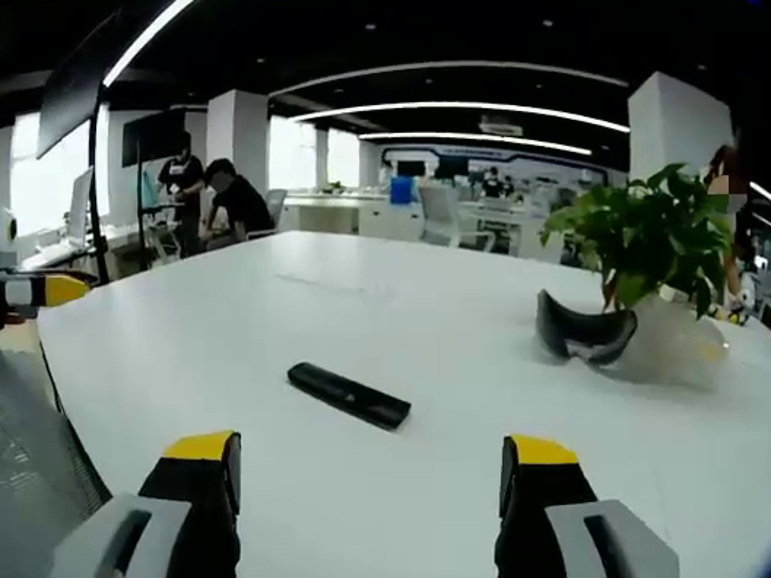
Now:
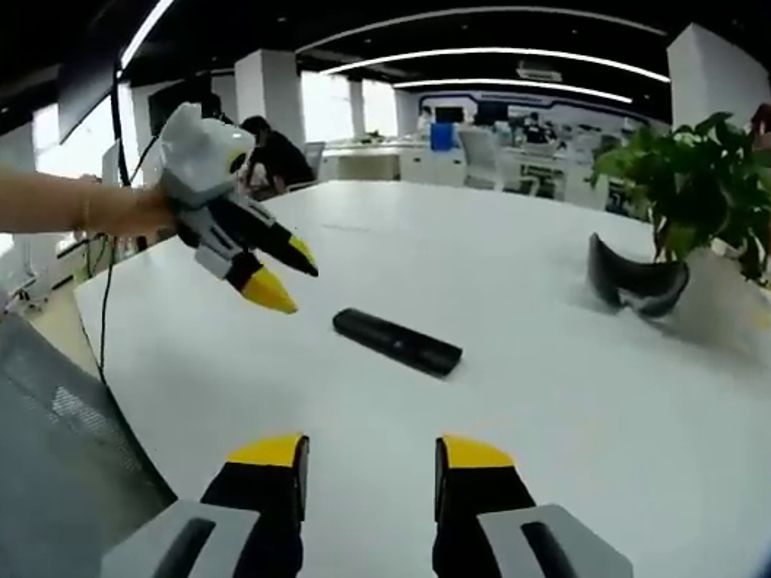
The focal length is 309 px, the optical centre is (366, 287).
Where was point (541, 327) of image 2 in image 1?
[487, 380]
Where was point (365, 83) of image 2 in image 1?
[332, 133]
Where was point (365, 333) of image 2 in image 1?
[318, 386]
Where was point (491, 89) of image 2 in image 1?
[453, 143]
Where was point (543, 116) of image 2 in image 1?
[503, 170]
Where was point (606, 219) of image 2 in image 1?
[557, 274]
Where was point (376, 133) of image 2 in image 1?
[337, 184]
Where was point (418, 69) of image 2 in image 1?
[383, 121]
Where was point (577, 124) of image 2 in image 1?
[535, 177]
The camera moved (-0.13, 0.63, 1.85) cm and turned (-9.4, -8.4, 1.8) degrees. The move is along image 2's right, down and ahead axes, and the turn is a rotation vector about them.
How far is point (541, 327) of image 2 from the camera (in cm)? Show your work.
Match in image 1: (487, 380)
Lens distortion: too large to triangulate
Depth ≈ 32.5 cm
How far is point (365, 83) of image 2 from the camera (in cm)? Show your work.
Match in image 1: (332, 133)
Lens distortion: too large to triangulate
Depth ≈ 500.6 cm
